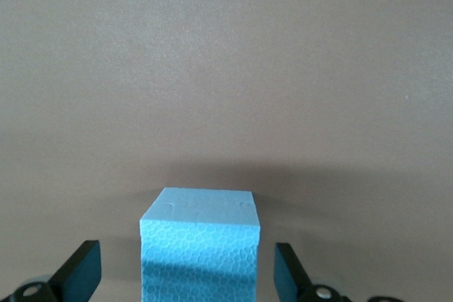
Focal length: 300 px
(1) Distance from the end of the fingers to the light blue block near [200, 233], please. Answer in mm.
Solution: 31 mm
